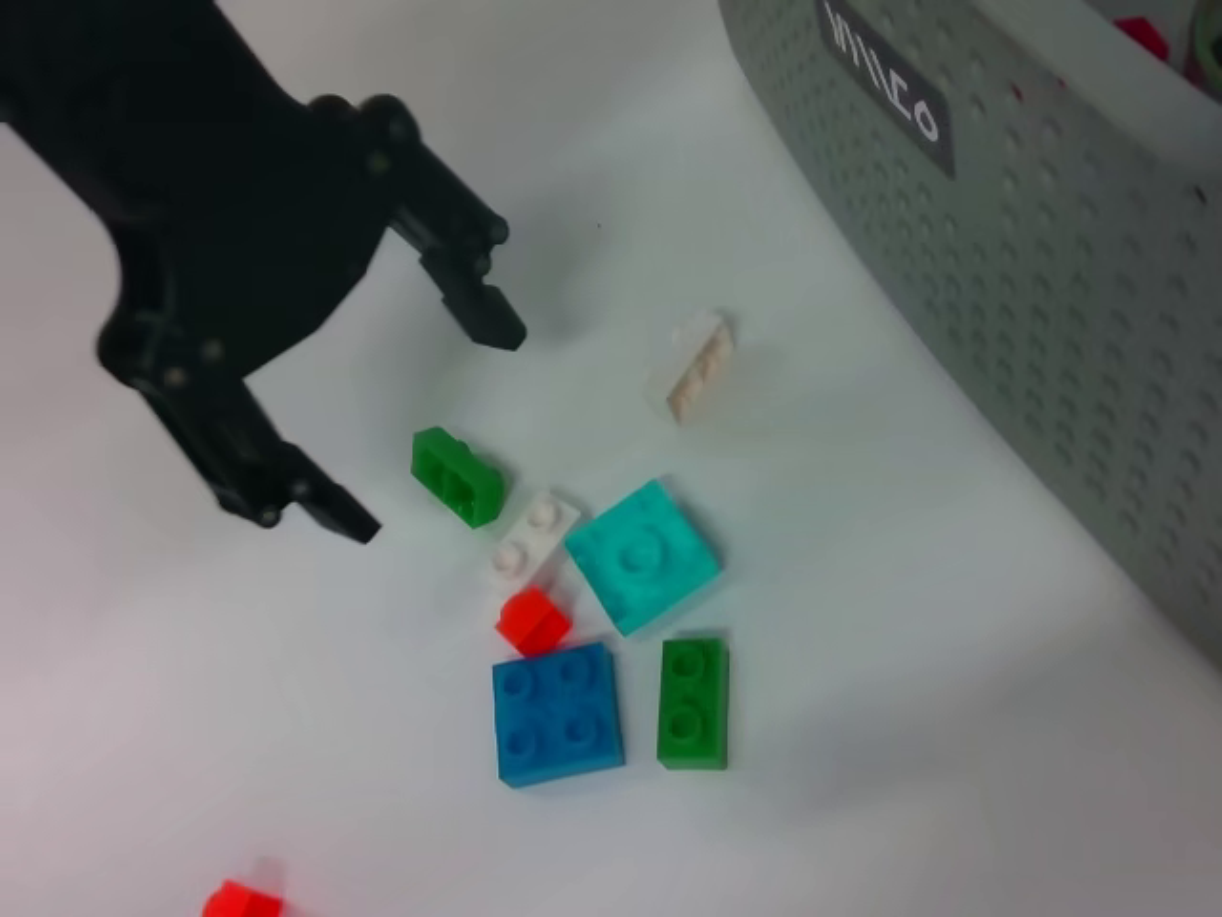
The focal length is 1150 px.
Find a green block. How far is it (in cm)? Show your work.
Position in the image: (461, 476)
Edge pixels: (414, 435), (501, 509)
Size in pixels = √((501 - 414)² + (509 - 435)²) = 114 px
Real size ≈ 3.6 cm
Depth = focal length · real size / size in pixels = 1150 · 3.6 / 114 = 36.3 cm
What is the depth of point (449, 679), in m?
0.322
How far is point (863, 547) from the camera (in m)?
0.304
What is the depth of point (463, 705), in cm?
31.7
